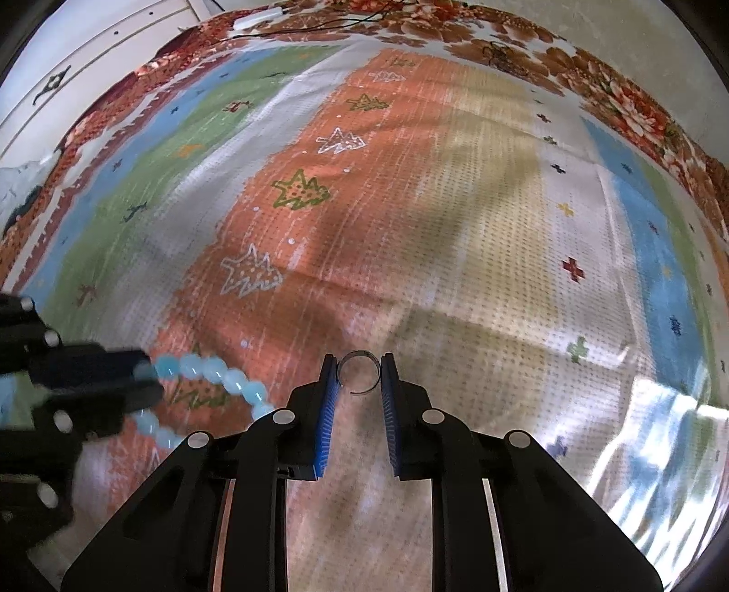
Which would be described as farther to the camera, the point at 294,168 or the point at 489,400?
the point at 294,168

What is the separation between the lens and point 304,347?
13.2cm

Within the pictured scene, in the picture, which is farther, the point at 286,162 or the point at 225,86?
the point at 225,86

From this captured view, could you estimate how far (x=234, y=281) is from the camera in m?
0.15

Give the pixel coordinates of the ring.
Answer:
(360, 372)

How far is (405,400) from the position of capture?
0.09 meters

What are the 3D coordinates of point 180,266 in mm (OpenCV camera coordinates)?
(-117, -19, 151)

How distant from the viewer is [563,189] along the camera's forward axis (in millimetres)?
181

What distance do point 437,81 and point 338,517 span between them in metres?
0.40

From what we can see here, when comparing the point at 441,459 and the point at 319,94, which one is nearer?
the point at 441,459

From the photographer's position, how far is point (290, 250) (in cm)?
15.7

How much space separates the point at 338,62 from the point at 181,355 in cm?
38.1

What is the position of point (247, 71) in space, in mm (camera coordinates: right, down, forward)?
(-173, -335, 291)

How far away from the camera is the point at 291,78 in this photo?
0.851ft

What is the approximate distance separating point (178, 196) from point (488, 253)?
22.6 cm

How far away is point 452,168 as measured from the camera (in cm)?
18.5

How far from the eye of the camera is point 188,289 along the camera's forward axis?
14.5cm

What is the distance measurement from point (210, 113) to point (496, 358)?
35.5cm
